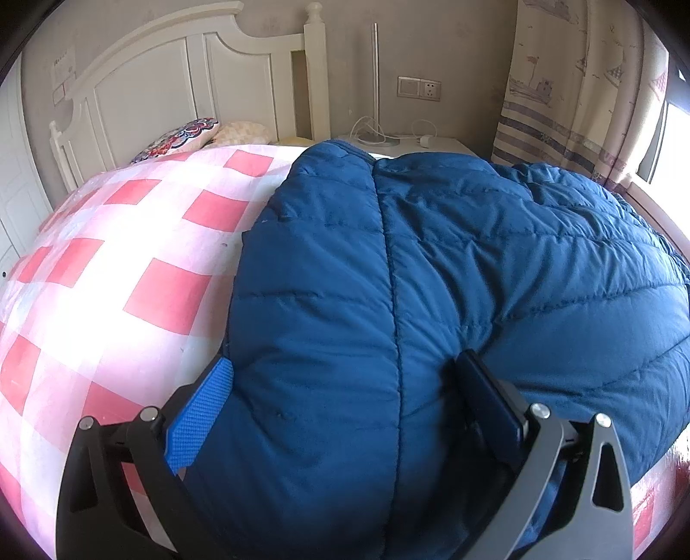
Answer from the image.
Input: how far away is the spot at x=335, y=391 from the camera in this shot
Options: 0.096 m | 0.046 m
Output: 0.096 m
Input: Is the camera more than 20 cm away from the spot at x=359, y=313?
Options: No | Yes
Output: No
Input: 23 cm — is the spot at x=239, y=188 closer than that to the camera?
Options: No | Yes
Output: No
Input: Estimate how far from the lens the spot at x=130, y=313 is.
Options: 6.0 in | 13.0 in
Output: 6.0 in
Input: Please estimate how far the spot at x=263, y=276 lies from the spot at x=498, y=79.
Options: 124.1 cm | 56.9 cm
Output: 124.1 cm
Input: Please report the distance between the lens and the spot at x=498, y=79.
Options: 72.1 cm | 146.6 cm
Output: 72.1 cm
